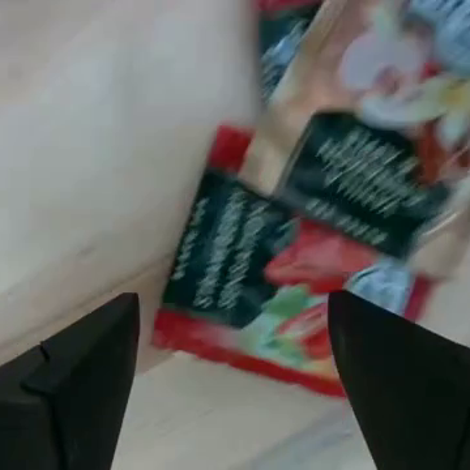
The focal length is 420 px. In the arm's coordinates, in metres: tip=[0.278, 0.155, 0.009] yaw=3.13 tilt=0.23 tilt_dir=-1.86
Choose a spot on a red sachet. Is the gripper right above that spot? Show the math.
Red sachet: pixel (281, 282)
Where the gripper would land: (230, 298)
Offset right in the picture ≈ 0.015 m
Offset up in the picture ≈ 0.005 m
Picture right, in the arm's axes = (cos(yaw), sin(yaw)) = (cos(3.13), sin(3.13)) = (-1.000, 0.012)
Picture up, in the arm's axes = (-sin(yaw), cos(yaw)) = (-0.012, -1.000)
Move = offset right × picture right + offset up × picture up = 0.015 × (-1.000, 0.012) + 0.005 × (-0.012, -1.000) = (-0.015, -0.005) m
Target = tip + move = (0.278, 0.155) + (-0.015, -0.005) = (0.263, 0.150) m
Distance to move = √((-0.015)² + (-0.005)²) = 0.016 m
Lined up (within 0.02 m)? 0.016 < 0.02, so yes
